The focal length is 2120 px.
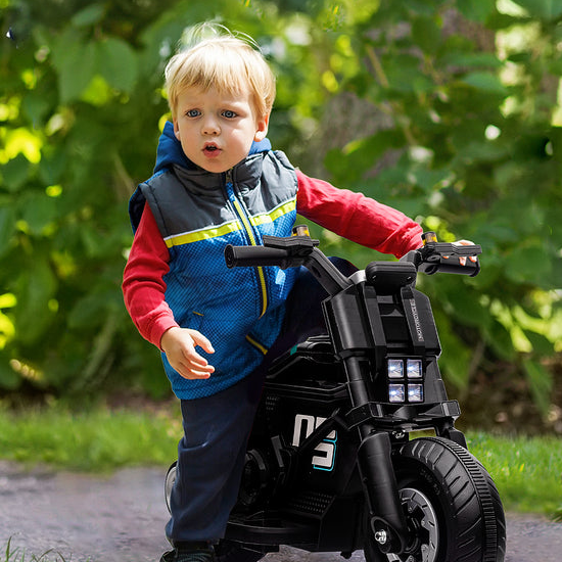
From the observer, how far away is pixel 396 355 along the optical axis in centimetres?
537

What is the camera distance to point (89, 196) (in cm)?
1109

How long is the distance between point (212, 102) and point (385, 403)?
0.99 meters

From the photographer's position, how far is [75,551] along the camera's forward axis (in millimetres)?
6933

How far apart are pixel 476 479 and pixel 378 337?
1.72ft

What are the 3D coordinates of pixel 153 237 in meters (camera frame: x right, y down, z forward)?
(-0.35, -0.12, 5.76)

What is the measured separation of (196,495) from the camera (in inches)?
230

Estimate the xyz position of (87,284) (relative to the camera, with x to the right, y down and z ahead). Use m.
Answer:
(-1.10, 0.02, 12.02)

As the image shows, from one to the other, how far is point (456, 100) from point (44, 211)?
87.9 inches

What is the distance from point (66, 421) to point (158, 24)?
6.87 feet

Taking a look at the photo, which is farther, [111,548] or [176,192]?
[111,548]

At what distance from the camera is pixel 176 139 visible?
19.6ft

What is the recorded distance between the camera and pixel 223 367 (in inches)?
231

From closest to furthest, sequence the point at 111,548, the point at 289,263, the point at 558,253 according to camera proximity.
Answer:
the point at 289,263
the point at 111,548
the point at 558,253

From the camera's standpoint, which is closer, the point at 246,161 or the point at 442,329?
the point at 246,161

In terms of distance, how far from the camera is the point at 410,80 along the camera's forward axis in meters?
9.55

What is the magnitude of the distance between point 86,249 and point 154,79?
115cm

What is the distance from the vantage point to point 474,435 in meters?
9.16

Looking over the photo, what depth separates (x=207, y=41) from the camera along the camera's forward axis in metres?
5.84

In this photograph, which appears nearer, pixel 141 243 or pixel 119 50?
pixel 141 243

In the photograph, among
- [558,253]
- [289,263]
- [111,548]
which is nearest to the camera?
[289,263]

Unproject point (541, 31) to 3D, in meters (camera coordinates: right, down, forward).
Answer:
(1.25, -1.20, 10.13)

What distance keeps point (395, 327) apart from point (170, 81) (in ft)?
3.15
